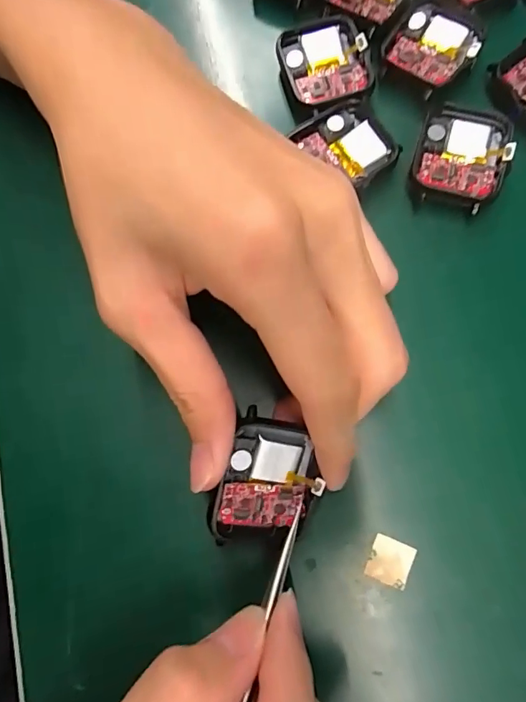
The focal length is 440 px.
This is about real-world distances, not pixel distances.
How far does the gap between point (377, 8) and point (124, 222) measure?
16.9 cm

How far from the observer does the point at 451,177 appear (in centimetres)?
18.2

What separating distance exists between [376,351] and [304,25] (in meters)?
0.163

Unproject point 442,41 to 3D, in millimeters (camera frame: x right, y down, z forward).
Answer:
(81, -137, 196)

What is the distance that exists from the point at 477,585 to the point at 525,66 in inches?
9.92

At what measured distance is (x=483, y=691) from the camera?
0.651 feet

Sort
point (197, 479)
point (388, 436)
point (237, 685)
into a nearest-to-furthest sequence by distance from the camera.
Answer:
point (237, 685) → point (197, 479) → point (388, 436)

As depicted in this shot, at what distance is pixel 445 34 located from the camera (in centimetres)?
19.6

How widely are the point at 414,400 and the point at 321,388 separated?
153 mm

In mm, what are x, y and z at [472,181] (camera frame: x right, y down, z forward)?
(88, -70, 180)

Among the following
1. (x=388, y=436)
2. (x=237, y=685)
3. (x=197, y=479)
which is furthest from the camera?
(x=388, y=436)

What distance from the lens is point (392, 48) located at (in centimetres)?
19.7

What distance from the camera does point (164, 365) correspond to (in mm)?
139

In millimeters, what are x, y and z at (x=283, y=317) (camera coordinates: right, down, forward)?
(6, -8, 111)

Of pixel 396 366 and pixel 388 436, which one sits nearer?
pixel 396 366

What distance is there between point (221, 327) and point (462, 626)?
0.198 metres

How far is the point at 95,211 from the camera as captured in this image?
12.9 cm

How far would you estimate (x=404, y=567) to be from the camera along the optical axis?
15.5 cm

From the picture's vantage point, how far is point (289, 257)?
107 millimetres

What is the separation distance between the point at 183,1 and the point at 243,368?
19.5cm

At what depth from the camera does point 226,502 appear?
15.1 centimetres

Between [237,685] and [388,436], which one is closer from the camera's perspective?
[237,685]
